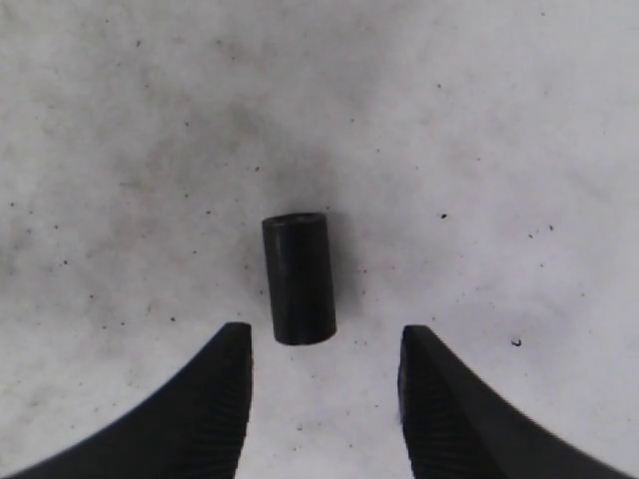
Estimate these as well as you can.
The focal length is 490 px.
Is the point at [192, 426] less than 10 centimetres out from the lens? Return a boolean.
true
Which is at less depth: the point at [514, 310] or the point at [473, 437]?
That would be the point at [473, 437].
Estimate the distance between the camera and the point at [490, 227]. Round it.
Approximately 14 centimetres.
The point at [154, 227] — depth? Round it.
I'd say 14 centimetres.
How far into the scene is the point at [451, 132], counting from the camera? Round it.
It's roughly 14 centimetres from the lens.
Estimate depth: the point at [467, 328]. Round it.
Depth: 15 centimetres.
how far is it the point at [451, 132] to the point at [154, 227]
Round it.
I get 9 centimetres.
